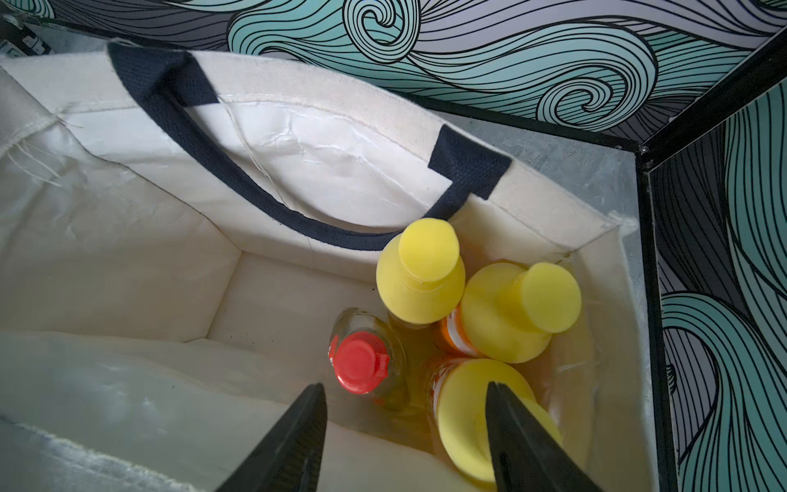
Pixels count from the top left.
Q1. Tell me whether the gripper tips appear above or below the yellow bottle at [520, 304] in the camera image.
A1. below

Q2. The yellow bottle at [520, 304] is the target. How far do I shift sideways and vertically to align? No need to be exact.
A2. right 5 cm, up 1 cm

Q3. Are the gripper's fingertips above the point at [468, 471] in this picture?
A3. yes

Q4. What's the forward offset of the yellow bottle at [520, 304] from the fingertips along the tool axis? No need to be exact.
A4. around 3 cm

